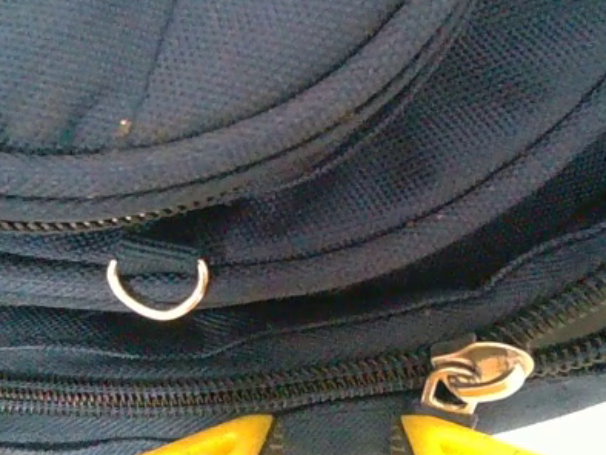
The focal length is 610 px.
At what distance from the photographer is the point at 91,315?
98 millimetres

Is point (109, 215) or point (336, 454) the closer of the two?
point (109, 215)

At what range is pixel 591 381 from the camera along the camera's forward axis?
0.095m

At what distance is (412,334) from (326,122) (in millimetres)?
42

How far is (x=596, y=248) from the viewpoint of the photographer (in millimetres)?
86

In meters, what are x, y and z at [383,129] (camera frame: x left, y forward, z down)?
(-0.010, 0.074, -0.012)

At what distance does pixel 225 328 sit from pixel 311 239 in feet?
0.084

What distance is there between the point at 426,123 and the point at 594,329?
4.5cm

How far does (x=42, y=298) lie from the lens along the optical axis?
0.080 m

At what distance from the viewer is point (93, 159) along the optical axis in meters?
0.064

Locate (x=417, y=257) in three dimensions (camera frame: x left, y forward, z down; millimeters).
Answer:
(-16, 81, 4)

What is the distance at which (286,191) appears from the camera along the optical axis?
7.7cm

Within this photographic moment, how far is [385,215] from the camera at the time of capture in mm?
79

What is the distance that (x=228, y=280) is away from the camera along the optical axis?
0.081m

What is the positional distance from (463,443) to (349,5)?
0.056 meters

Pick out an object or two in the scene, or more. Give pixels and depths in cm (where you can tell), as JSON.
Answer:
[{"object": "small metal ring", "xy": [157, 288]}, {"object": "zip slider", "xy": [476, 371], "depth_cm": 9.0}]

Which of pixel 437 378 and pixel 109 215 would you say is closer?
pixel 109 215
